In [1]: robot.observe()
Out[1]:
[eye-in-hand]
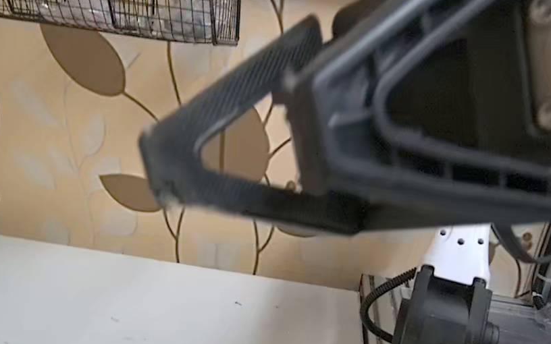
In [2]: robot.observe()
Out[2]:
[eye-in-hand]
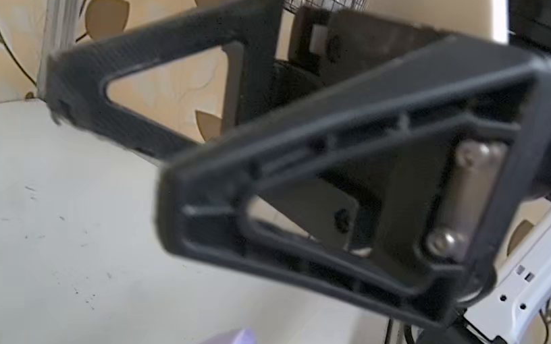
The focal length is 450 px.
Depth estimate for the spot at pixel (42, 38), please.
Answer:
86.4 centimetres
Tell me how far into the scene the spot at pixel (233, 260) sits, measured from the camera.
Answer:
8.2 centimetres
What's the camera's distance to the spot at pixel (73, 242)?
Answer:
55.0 centimetres
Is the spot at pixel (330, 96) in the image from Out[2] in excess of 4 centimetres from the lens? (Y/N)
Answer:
Y
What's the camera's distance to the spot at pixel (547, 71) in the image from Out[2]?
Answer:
9.3 centimetres
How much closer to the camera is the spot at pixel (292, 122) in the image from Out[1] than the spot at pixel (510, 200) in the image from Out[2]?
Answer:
2.6 centimetres
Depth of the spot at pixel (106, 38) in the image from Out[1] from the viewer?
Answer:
73.0 centimetres
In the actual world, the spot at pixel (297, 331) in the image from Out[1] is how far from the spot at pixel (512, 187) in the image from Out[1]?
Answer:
50.5 centimetres
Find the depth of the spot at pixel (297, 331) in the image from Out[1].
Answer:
56.3 centimetres
